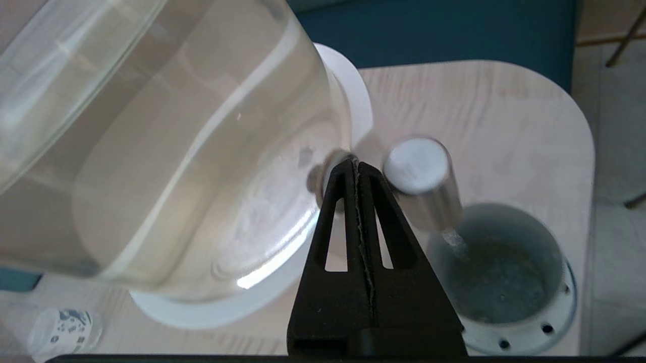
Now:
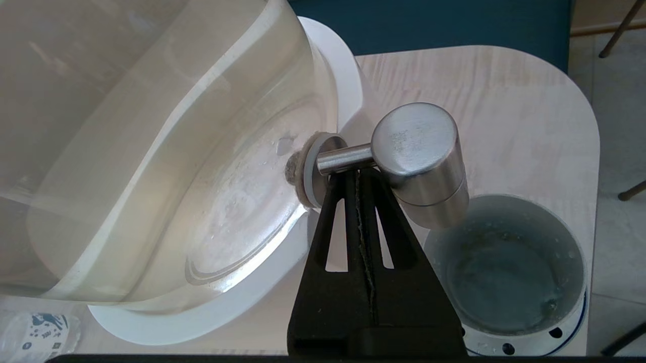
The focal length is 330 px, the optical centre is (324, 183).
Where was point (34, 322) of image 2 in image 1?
[61, 317]
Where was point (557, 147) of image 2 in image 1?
[554, 158]
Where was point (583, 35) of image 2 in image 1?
[590, 45]
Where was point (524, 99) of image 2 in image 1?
[523, 112]
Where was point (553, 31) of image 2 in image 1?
[557, 43]
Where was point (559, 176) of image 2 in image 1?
[556, 185]
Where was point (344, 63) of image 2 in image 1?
[355, 87]
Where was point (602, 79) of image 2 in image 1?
[609, 89]
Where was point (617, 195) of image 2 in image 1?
[624, 204]
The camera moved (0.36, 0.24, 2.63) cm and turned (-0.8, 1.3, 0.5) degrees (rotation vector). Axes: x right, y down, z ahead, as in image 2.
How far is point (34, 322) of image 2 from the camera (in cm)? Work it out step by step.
Match in image 1: (61, 317)
Lens distortion: small
With the camera's turn undone = (61, 317) rotated by (0.8, -1.3, -0.5) degrees = (51, 316)
Shift in x = 51 − 34 = 17 px
Pixels from centre = 51 − 324 = -273 px
Depth = (focal length × move right − pixels from centre × move ahead) / shift = (330 × 0.36 − (-273) × 2.63) / 17 = (118.8 − (-717.99)) / 17 = 836.79 / 17 = 49.2 cm
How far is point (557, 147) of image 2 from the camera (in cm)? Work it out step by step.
Match in image 1: (554, 158)
Lens distortion: small
With the camera's turn undone = (554, 158) rotated by (0.8, -1.3, -0.5) degrees = (543, 152)
Shift in x = 543 − 557 = -14 px
Pixels from centre = 543 − 324 = 219 px
Depth = (focal length × move right − pixels from centre × move ahead) / shift = (330 × 0.36 − 219 × 2.63) / (-14) = (118.8 − 575.97) / (-14) = -457.17 / (-14) = 32.7 cm
